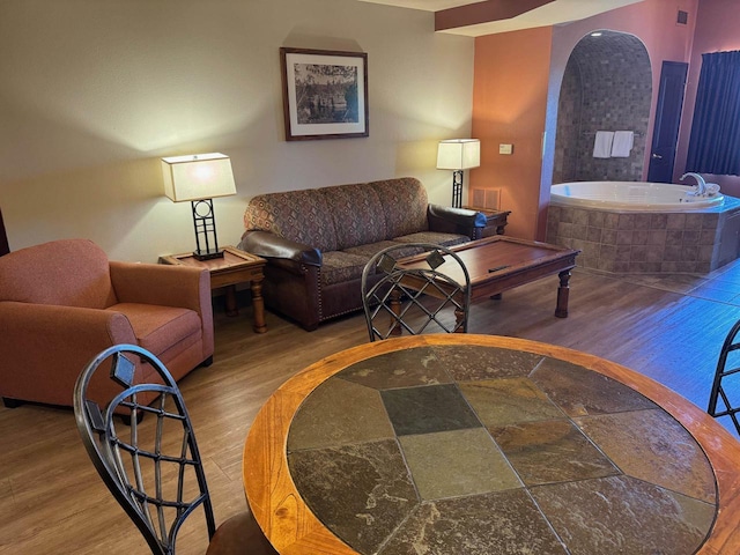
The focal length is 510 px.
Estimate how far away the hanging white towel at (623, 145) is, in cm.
660.2
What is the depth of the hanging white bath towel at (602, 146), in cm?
675.0
